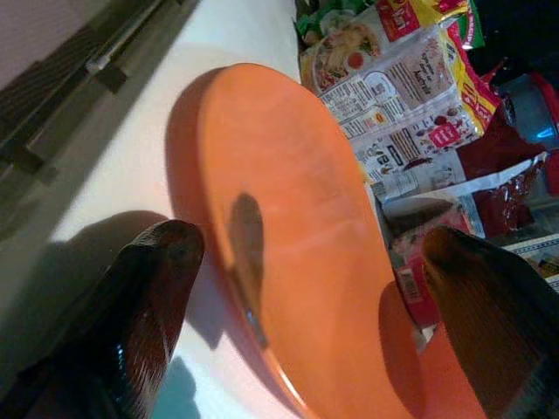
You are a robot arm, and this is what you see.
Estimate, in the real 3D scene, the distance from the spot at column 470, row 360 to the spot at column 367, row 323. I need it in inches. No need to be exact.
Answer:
6
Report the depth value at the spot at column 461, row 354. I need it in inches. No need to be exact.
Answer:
3
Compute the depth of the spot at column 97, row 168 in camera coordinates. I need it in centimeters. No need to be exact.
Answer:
11
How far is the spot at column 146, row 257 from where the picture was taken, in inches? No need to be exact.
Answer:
3
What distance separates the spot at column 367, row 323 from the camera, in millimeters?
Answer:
233
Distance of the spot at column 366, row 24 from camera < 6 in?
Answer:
No
